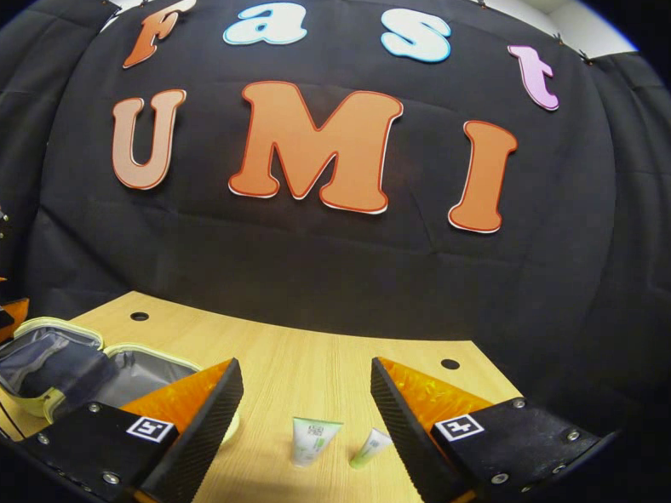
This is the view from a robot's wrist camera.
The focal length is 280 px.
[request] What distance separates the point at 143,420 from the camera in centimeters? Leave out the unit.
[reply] 6.0
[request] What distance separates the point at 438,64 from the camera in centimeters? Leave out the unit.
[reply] 48.9
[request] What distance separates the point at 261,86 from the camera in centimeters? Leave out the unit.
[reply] 51.8
